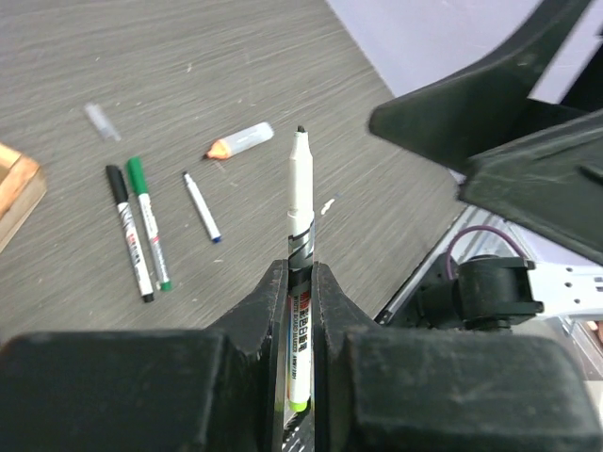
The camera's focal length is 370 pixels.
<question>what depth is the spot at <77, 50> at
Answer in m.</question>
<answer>0.395 m</answer>
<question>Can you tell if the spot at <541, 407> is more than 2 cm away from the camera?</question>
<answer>yes</answer>
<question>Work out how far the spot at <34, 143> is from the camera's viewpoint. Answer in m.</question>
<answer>0.344 m</answer>
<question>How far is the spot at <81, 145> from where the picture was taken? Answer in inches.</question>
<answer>14.4 in</answer>
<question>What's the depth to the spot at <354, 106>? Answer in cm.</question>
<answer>59.4 cm</answer>
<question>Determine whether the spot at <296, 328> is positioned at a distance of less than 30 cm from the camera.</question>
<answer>yes</answer>
